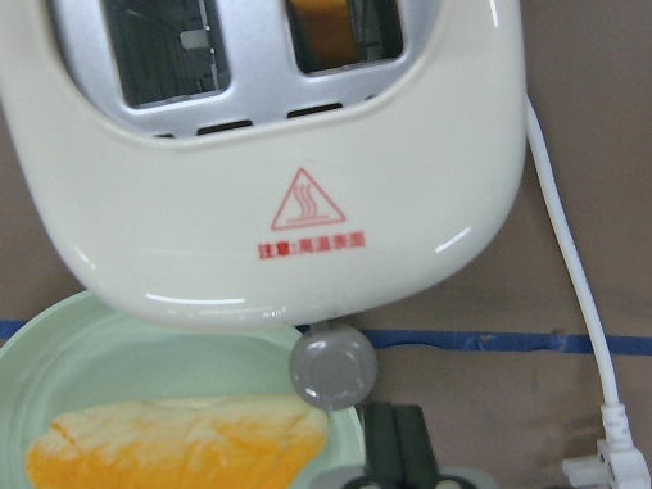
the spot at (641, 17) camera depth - 27.8 cm.
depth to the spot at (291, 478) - 28.5 cm.
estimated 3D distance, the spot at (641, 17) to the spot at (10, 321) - 34.8 cm.
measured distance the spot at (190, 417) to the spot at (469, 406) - 13.9 cm.
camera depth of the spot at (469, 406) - 30.7 cm.
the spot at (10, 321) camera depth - 31.0 cm.
